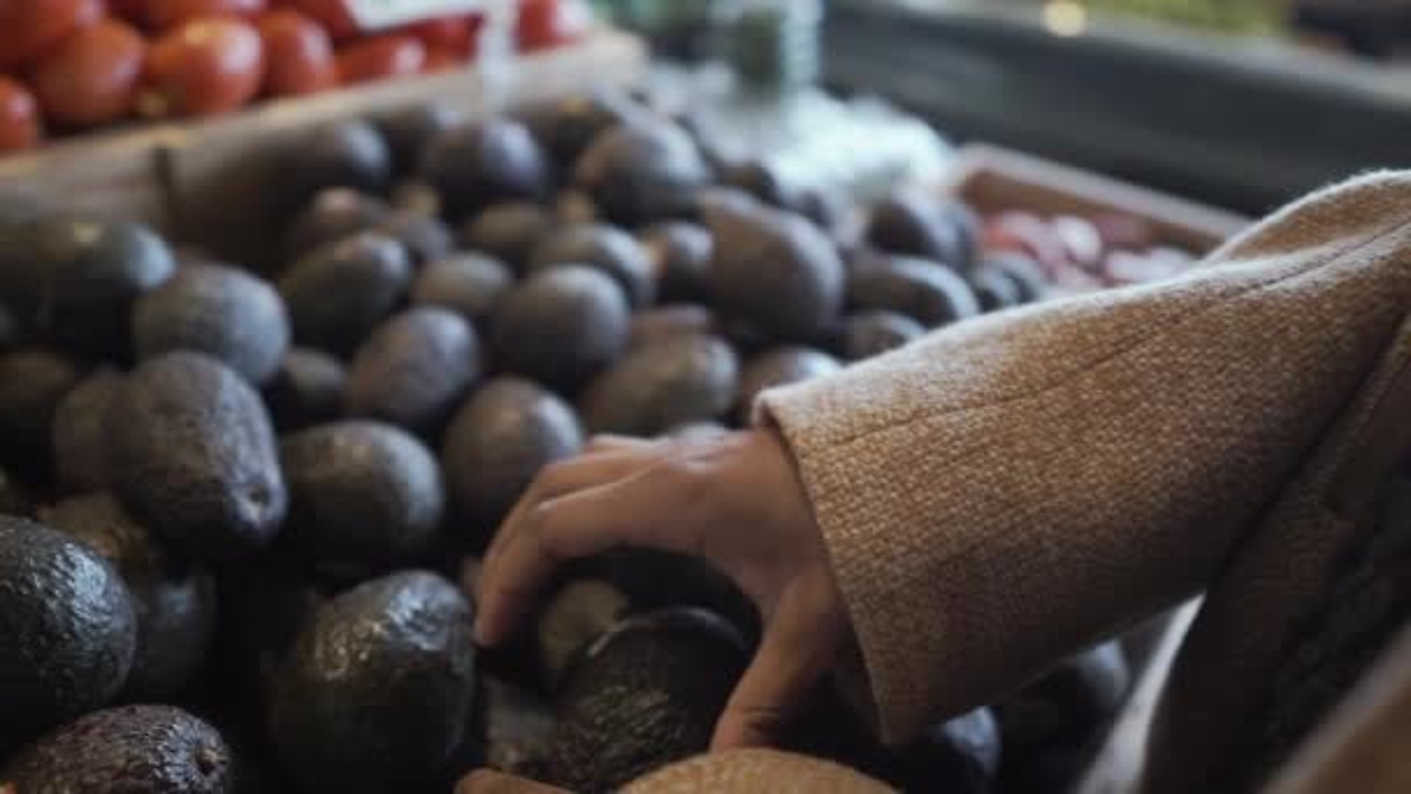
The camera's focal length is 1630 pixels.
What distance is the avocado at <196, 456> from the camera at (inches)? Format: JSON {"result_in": 24.9}
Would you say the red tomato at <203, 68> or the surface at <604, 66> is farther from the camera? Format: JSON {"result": "surface at <604, 66>"}
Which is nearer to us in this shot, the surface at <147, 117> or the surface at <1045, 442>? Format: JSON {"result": "surface at <1045, 442>"}
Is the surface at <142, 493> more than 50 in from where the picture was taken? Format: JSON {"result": false}
